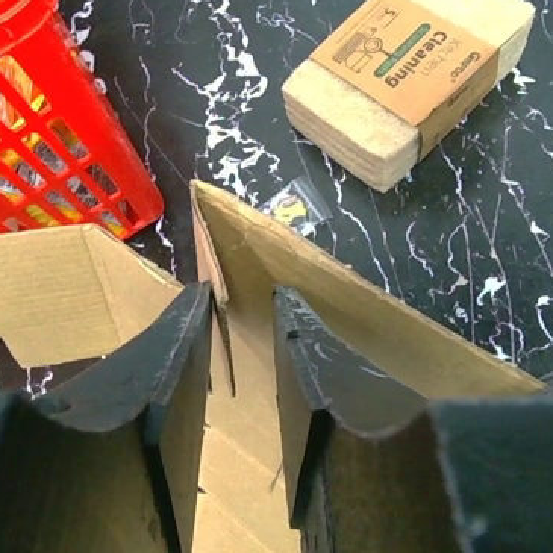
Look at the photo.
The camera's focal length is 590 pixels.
Input: Say whether the small plastic bag at (299,206) is left of the gripper. (Y/N)
Output: N.
Input: Work out how far the small plastic bag at (299,206) is from the camera's viewpoint. (Unit: centimetres)
Output: Close to 41.8 centimeters.
Input: Left or right of the claw is the small printed cardboard box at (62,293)?
Output: Confirmed: left.
Input: How far ahead of the fingertips, along the approach axis, is the small printed cardboard box, in centimetres?
Output: Approx. 4.5 centimeters.
